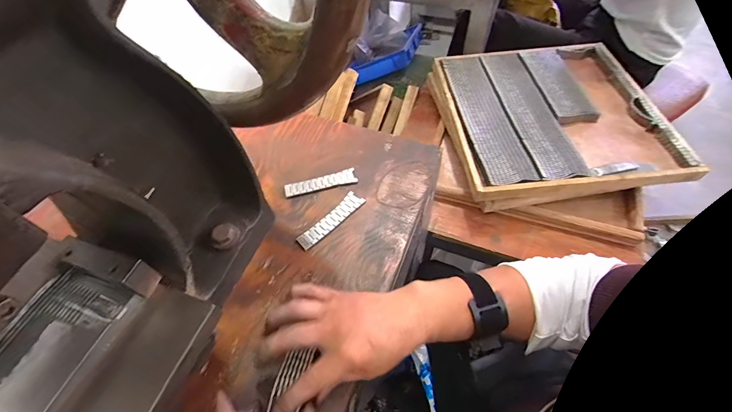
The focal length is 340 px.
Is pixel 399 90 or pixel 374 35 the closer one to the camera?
pixel 399 90

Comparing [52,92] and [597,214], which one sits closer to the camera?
[52,92]

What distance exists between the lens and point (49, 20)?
0.193 m

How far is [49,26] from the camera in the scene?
19.5 centimetres

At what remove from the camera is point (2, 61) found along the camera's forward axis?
182 millimetres

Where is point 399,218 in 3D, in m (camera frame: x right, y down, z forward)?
(0.039, 0.015, 0.405)

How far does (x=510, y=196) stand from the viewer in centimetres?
60.9

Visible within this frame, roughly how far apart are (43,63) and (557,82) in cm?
84.2

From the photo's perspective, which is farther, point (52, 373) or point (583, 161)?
point (583, 161)

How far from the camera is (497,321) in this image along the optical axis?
32.2cm

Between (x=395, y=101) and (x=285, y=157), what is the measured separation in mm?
521

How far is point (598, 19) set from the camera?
0.917 meters

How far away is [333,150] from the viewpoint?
47.3 cm

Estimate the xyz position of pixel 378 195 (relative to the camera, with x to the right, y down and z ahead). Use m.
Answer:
(0.015, -0.013, 0.427)

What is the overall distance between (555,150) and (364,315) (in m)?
0.526

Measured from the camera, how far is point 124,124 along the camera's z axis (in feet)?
0.850

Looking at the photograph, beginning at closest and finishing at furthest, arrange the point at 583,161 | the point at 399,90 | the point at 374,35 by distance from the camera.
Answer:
the point at 583,161, the point at 399,90, the point at 374,35

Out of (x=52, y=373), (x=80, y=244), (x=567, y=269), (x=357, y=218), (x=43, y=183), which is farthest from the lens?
(x=357, y=218)

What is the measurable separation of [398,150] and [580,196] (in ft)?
1.301

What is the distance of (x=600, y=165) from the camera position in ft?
2.065

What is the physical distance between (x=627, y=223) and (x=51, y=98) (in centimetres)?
78.2

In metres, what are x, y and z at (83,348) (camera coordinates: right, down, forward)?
(-0.201, 0.102, 0.245)

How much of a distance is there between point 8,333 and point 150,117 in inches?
7.38
